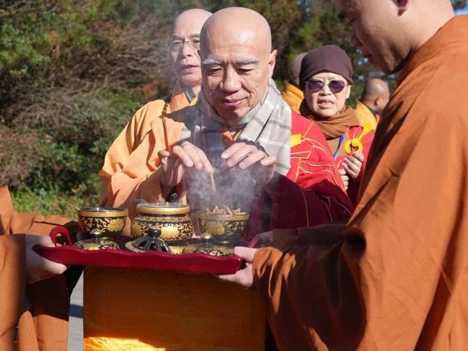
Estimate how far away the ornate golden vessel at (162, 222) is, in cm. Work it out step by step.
Edge pixels: (130, 226), (193, 226)
Physical size ≈ 23.2 cm
Size in pixels = 193 - 130 = 63 px
Focal length ≈ 790 px
Depth = focal length * physical size / size in pixels = 790 * 23.2 / 63 = 290.9 cm
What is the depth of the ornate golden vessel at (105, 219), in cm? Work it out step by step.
Edge pixels: (77, 219), (127, 220)
Physical size ≈ 18.6 cm
Size in pixels = sqrt((127 - 77)^2 + (220 - 219)^2) = 50 px
Depth = focal length * physical size / size in pixels = 790 * 18.6 / 50 = 293.9 cm
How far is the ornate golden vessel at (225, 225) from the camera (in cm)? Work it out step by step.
Edge pixels: (194, 219), (248, 219)
Physical size ≈ 19.9 cm
Size in pixels = 248 - 194 = 54 px
Depth = focal length * physical size / size in pixels = 790 * 19.9 / 54 = 291.1 cm
